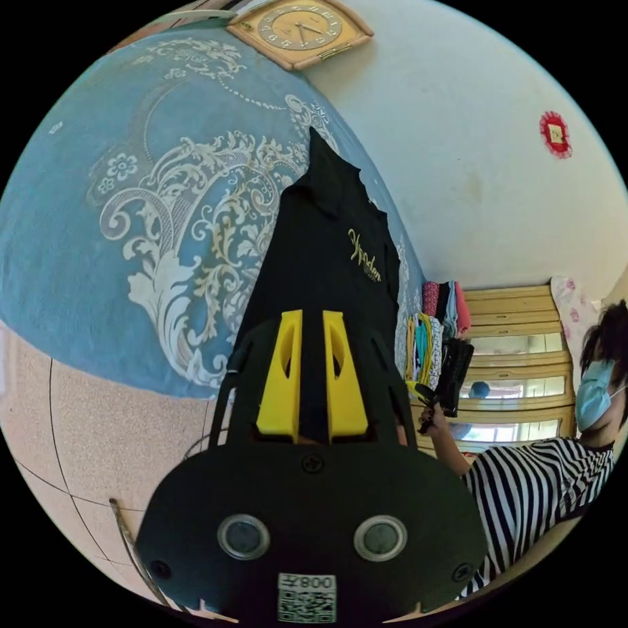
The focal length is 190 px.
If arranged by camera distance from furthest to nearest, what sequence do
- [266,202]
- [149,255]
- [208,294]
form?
[266,202]
[208,294]
[149,255]

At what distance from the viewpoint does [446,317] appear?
1.168m

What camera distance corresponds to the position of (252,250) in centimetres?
23.8

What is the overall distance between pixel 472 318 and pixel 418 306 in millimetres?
796

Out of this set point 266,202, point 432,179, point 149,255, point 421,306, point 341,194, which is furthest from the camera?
point 421,306

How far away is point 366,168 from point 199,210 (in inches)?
28.69

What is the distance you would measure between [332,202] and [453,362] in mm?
1192

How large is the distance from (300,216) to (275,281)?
13.7 cm

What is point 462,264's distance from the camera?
122.8 centimetres

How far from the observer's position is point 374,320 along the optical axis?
20.83 inches

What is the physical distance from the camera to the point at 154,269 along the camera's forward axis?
0.462ft

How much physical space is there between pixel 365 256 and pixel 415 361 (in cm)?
57.8

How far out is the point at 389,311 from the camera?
0.641 m

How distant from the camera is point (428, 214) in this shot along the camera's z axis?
3.049 ft

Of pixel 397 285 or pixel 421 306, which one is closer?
pixel 397 285

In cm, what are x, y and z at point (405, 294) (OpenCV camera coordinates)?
(46.1, -10.3, 89.2)

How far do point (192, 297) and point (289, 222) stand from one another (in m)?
0.201

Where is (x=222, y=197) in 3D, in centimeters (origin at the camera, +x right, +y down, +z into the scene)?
(-11.5, -14.8, 19.8)

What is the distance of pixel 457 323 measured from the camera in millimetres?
1150

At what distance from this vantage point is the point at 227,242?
0.209m

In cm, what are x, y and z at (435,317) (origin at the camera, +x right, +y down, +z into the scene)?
(88.2, 1.6, 122.0)

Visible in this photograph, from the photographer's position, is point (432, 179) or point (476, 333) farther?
point (476, 333)

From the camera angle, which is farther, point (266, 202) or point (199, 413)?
point (199, 413)
